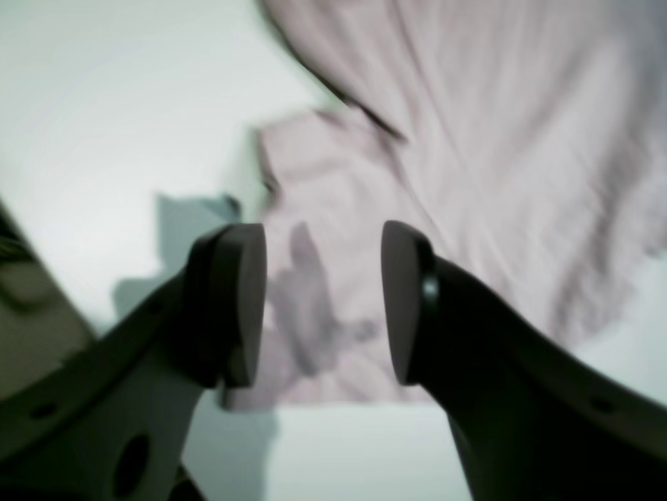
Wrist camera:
How far does the T-shirt seen at (500,139) sit from the point at (121,78), in m?
I get 0.244 m.
At what distance from the camera does the point at (56,444) appear, in m?
I'd estimate 0.047 m.
From where this photo was taken, how far away is the T-shirt seen at (500,139), in m?
0.280 m.
